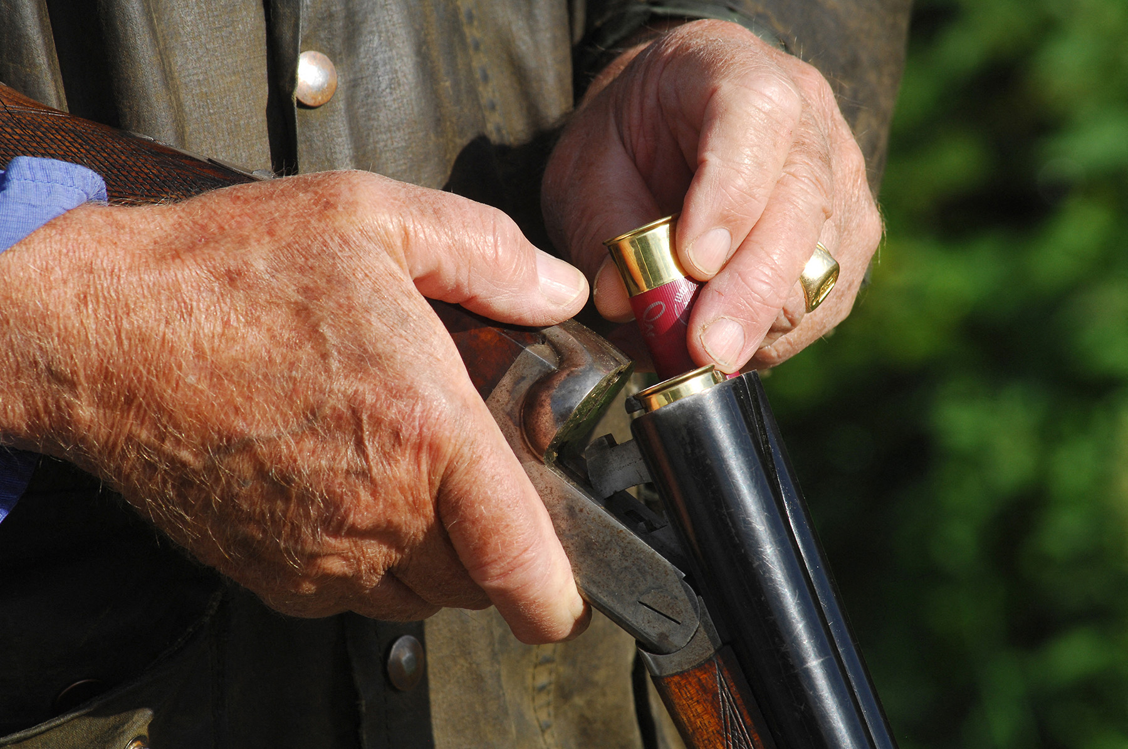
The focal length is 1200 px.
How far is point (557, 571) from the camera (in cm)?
32.3
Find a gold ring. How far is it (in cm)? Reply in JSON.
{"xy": [818, 276], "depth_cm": 36.7}
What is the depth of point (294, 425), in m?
0.296
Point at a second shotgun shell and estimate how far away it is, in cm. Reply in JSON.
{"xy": [658, 293], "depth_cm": 32.9}
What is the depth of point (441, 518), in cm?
31.6
